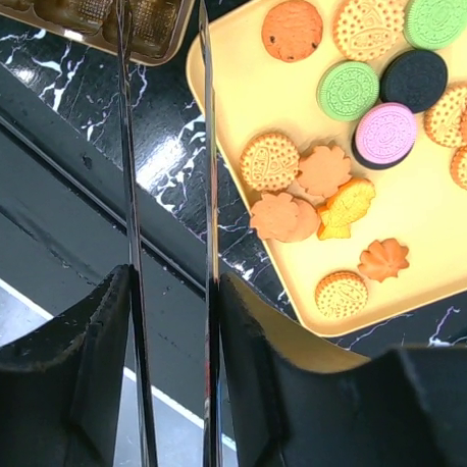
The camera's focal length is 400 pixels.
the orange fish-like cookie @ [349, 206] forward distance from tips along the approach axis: 14.2 cm
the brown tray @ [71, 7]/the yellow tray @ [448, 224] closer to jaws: The brown tray
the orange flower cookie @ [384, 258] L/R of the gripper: Right
